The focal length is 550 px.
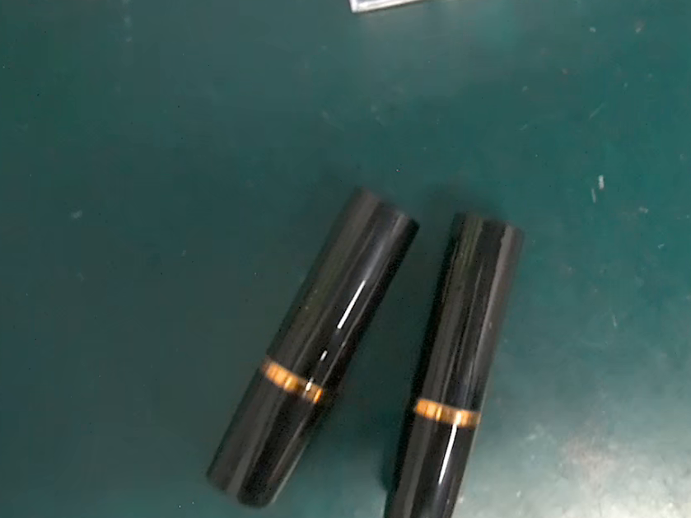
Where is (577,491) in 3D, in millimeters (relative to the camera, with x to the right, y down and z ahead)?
(67, 63, 145)

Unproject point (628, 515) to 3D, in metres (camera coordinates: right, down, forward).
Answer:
(0.082, 0.070, 0.143)

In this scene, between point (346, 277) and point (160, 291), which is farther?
point (160, 291)

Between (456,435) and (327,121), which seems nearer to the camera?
(456,435)

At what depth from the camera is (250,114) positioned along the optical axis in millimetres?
161

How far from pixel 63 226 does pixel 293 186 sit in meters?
0.059

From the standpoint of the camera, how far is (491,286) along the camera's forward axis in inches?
5.33

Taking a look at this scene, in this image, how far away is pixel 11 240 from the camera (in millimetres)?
165

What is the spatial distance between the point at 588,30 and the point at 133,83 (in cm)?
12.4

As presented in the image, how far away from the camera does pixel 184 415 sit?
0.158 metres

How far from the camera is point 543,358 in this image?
0.148 m

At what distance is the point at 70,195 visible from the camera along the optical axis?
0.539 feet

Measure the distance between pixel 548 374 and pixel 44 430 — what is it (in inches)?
5.31

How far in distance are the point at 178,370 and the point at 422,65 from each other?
10.2cm

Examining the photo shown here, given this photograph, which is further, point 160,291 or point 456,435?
point 160,291

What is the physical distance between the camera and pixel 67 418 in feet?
0.529

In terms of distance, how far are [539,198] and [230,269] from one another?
0.284ft

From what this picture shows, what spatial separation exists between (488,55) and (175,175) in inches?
3.54

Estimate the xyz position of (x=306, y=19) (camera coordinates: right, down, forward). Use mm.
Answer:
(-8, -60, 161)

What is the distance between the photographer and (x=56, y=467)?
0.161m

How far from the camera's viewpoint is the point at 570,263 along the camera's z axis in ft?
0.490
